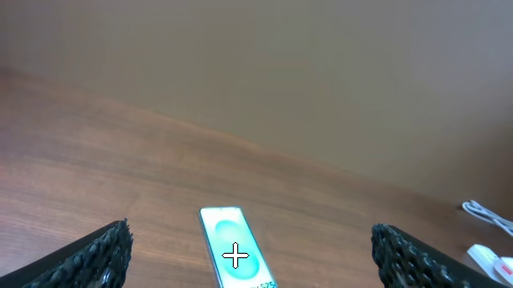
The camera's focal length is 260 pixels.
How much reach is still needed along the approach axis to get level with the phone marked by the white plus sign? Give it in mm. 167 millimetres.
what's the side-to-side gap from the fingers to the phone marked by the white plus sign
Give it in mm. 27 millimetres left.
